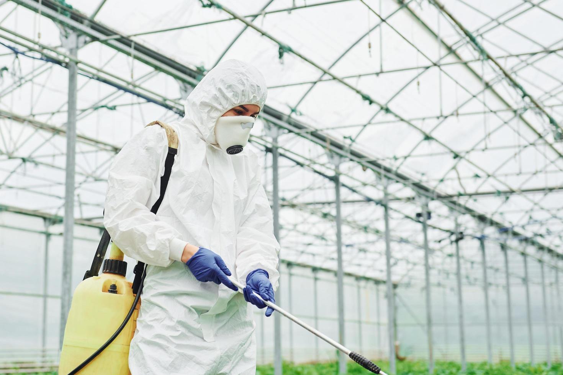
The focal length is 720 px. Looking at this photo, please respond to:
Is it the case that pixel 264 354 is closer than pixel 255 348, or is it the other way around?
pixel 255 348

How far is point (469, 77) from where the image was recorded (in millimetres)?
12977

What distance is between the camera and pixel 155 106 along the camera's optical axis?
12383 millimetres

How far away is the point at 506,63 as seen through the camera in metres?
11.6

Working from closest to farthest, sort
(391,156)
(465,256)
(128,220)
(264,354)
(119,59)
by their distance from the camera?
(128,220), (119,59), (391,156), (264,354), (465,256)

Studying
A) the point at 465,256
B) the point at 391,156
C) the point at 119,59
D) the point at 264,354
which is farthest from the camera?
the point at 465,256

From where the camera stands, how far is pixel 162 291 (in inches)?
88.0

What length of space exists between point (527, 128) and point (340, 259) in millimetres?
5573

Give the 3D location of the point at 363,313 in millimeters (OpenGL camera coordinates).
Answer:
(3252, -4996, -28516)

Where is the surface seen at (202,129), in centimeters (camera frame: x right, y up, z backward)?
(-27, 20, -250)

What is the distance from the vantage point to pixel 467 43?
36.5 feet

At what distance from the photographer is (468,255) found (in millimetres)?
26797

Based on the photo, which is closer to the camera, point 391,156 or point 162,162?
point 162,162

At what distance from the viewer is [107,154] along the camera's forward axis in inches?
587

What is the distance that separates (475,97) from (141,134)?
35.2ft

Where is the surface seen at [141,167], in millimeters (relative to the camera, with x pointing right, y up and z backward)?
(-454, 64, -2328)

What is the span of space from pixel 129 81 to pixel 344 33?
3584 mm

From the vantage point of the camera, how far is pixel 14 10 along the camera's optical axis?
851cm

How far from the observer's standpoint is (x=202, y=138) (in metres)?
2.52

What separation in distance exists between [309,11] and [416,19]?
213cm

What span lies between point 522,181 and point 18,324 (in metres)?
12.4

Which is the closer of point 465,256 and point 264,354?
point 264,354

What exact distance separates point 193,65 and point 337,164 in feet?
15.0
